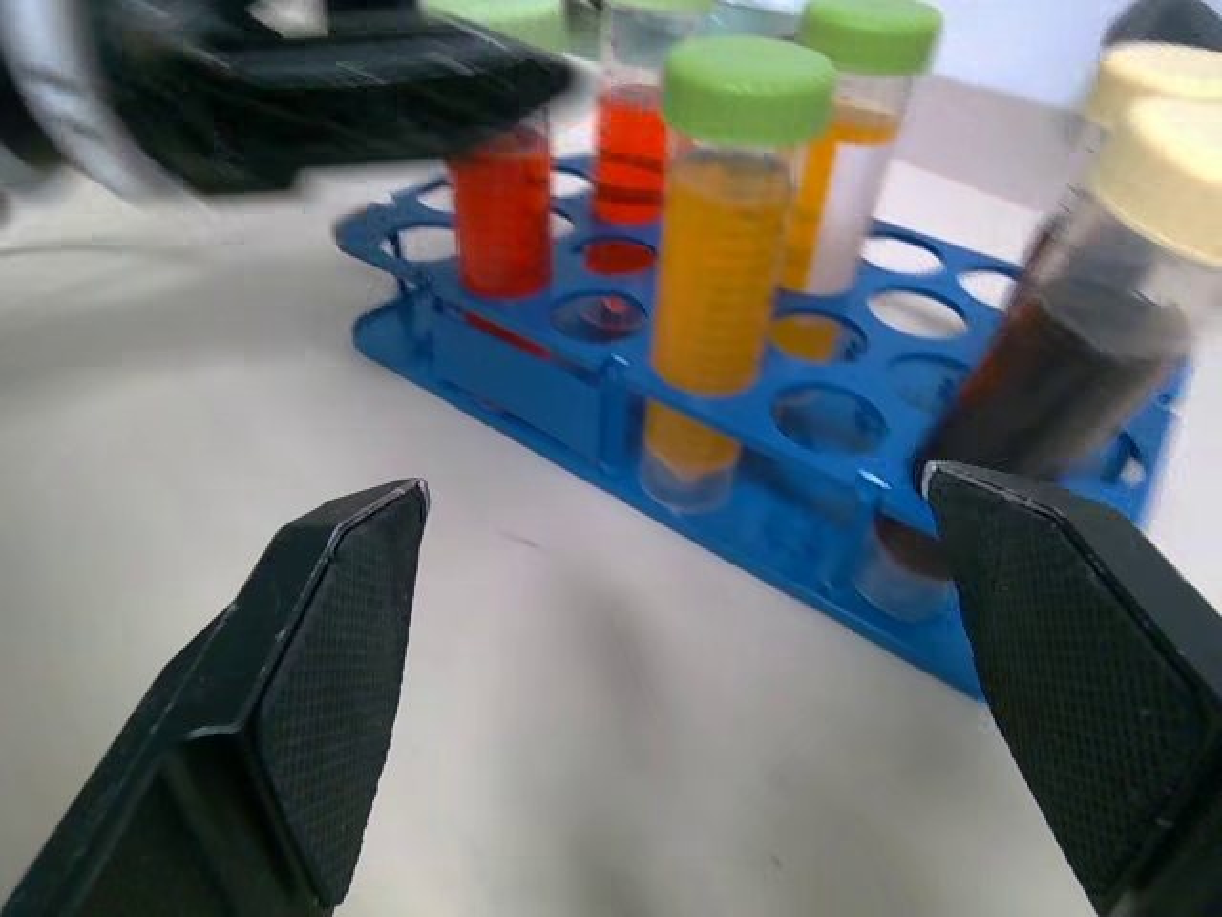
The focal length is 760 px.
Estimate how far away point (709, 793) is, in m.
0.156
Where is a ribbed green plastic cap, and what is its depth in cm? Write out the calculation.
Position in the image: (867, 37)
Edges: (800, 38), (936, 38)
Apparent size = 936 − 800 = 136 px
Real size ≈ 3.5 cm
Distance = focal length × real size ÷ apparent size = 760 × 3.5 ÷ 136 = 19.6 cm
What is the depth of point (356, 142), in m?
0.159
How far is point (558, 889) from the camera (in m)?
0.142
